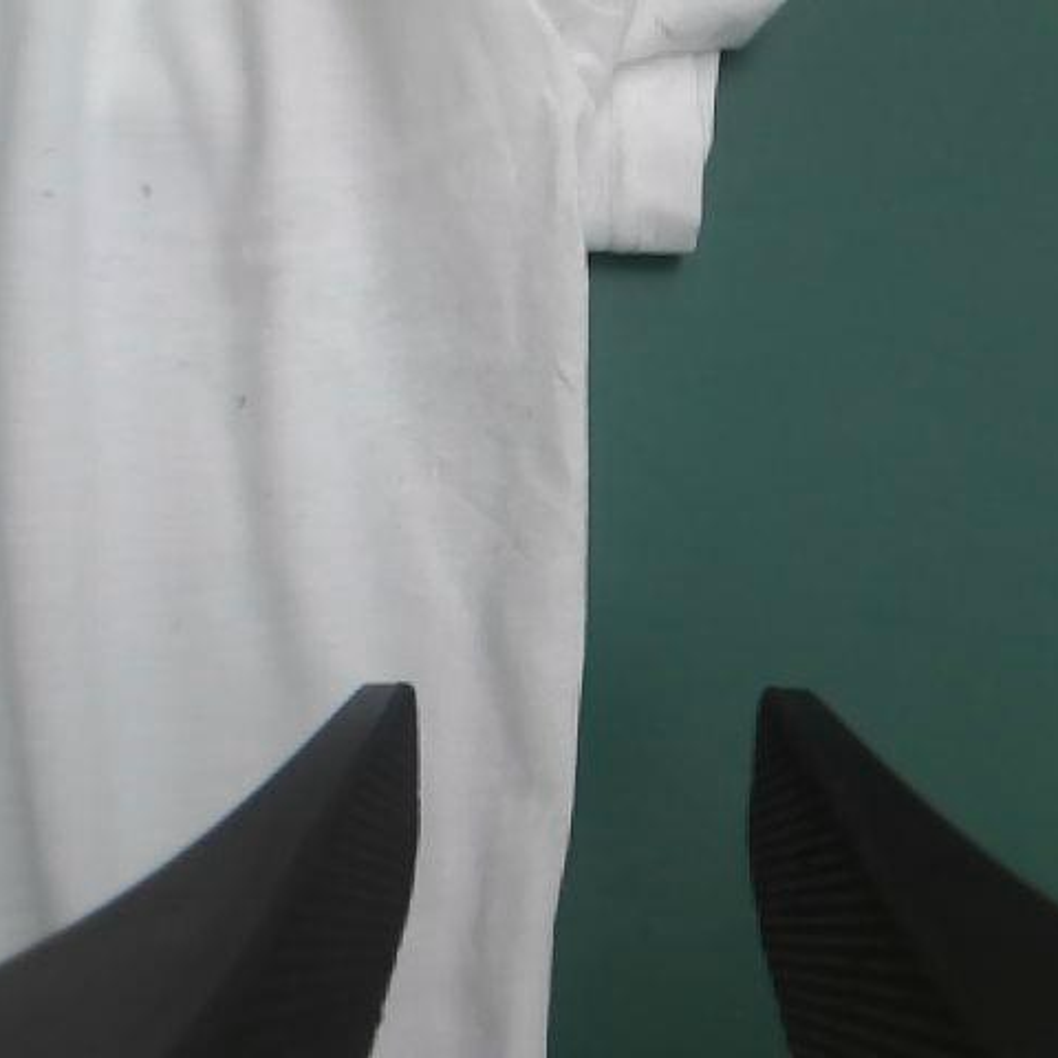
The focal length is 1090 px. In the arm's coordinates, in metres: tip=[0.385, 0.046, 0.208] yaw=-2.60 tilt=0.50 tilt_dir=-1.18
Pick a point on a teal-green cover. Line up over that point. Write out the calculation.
Teal-green cover: pixel (975, 441)
Where the gripper would land: (530, 691)
Error right in the image ≈ 0.106 m
Error up in the image ≈ 0.061 m
Image right, in the arm's axes = (cos(yaw), sin(yaw)) = (cos(-2.60), sin(-2.60)) = (-0.857, -0.516)
Image up, in the arm's axes = (-sin(yaw), cos(yaw)) = (0.516, -0.857)
Move = error right · image right + error up · image up = 0.106 · (-0.857, -0.516) + 0.061 · (0.516, -0.857) = (-0.059, -0.107) m
Target = tip + move = (0.385, 0.046) + (-0.059, -0.107) = (0.326, -0.061) m
Length of the move = √((-0.059)² + (-0.107)²) = 0.122 m
Lined up before the move (within 0.02 m)? 0.122 ≥ 0.02, so no
